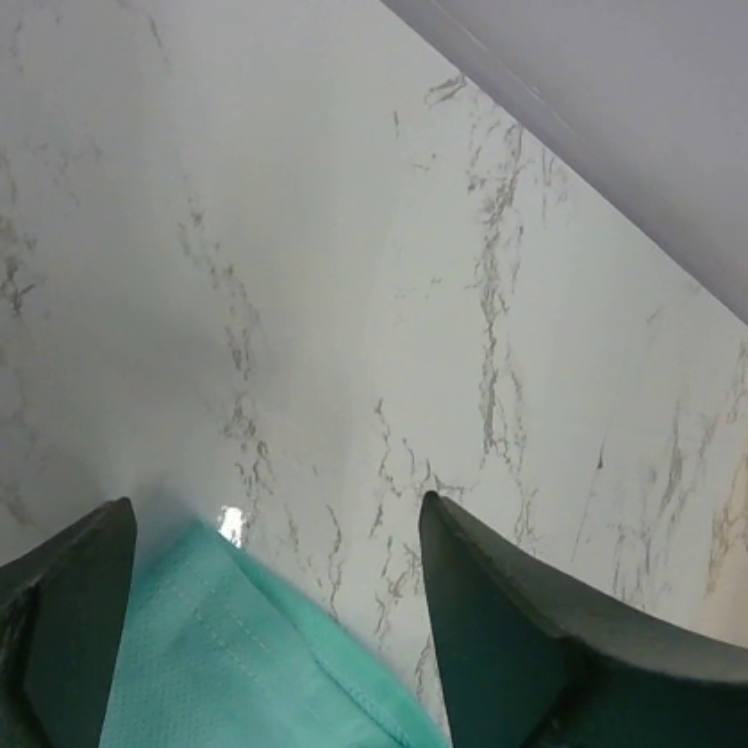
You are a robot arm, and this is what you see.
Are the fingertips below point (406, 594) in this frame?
no
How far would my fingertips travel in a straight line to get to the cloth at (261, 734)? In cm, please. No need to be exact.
7 cm
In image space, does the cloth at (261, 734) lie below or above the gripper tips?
below
